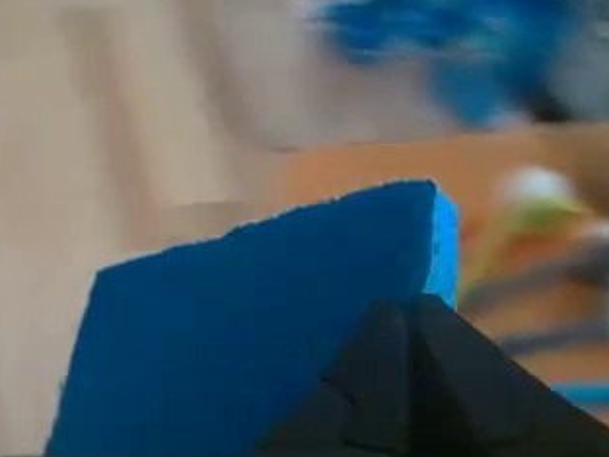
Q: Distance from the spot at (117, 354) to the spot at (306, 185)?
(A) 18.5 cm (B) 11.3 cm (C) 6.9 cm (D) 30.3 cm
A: A
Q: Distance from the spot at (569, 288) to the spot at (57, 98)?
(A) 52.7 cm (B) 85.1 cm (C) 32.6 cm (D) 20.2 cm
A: C
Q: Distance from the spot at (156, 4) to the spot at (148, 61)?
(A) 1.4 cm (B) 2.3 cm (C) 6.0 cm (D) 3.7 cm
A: C
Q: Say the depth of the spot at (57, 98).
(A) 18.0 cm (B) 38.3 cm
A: B
